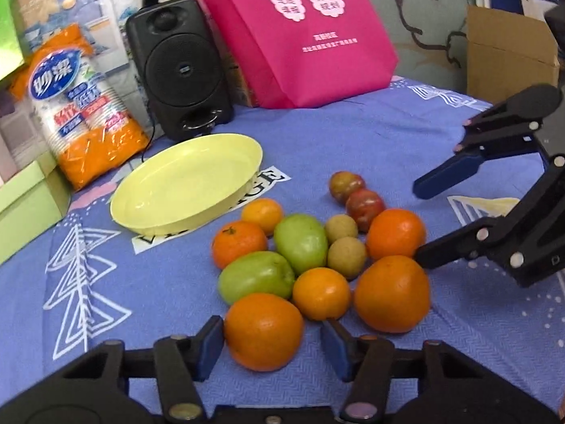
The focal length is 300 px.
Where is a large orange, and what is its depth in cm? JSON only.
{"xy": [264, 325], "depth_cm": 14.5}
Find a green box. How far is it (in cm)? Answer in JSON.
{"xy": [34, 200], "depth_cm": 30.7}
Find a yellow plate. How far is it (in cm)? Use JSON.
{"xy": [192, 181], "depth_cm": 33.3}
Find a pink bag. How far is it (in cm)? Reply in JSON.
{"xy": [306, 45], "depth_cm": 39.8}
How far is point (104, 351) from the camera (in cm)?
8.3
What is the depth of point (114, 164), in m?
0.411
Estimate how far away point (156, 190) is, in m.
0.336
